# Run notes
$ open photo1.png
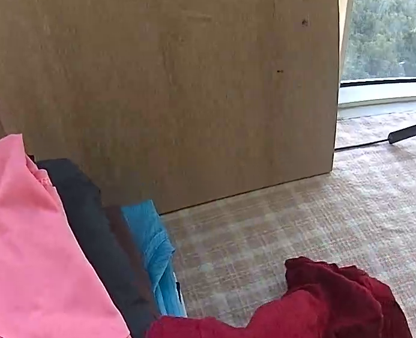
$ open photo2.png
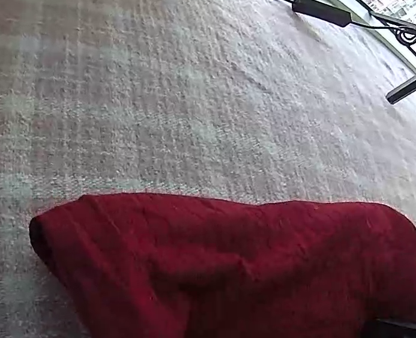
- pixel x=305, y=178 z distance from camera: 23 cm
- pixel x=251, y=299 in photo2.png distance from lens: 13 cm
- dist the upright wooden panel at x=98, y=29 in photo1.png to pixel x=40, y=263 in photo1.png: 21 cm
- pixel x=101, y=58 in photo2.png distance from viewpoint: 17 cm
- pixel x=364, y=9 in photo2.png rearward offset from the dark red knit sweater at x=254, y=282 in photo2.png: 37 cm
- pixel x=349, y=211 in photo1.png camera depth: 43 cm
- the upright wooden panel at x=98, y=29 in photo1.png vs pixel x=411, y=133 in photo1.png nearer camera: The upright wooden panel at x=98, y=29 in photo1.png
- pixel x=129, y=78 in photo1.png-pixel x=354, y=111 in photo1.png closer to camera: Pixel x=129, y=78 in photo1.png
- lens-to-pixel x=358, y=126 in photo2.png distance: 32 cm
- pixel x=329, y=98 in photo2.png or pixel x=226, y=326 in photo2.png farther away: Pixel x=329, y=98 in photo2.png
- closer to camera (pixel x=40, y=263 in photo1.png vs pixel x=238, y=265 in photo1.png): Pixel x=40, y=263 in photo1.png
